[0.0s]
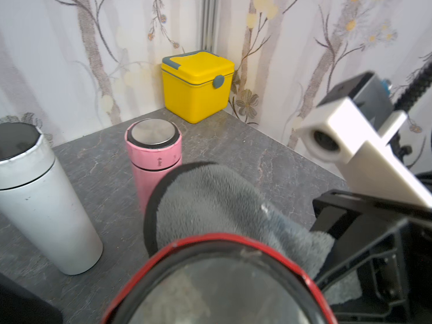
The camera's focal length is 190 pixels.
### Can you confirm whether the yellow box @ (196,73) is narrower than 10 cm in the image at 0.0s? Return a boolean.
false

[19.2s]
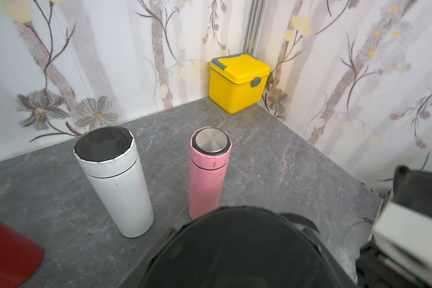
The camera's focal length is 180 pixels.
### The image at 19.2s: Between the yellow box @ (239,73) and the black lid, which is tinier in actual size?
black lid

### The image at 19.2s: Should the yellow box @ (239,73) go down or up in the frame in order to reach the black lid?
down

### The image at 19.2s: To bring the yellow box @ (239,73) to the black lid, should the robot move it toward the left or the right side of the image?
left

